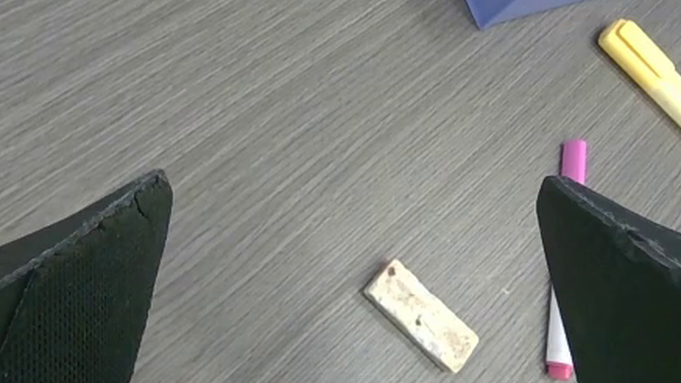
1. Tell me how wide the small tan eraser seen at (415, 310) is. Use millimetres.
About 20 mm
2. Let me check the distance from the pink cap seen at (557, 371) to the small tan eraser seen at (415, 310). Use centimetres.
About 7.7 cm
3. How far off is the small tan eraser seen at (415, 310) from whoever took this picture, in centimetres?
About 27.3 cm
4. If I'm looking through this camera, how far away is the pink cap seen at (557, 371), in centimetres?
About 28.7 cm
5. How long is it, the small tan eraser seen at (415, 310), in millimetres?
About 53 mm
